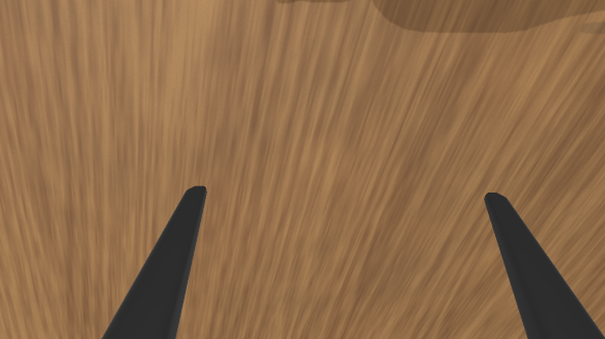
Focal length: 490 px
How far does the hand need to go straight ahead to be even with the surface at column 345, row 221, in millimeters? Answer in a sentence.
The gripper's remaining advance to be level with the surface at column 345, row 221 is 79 mm.
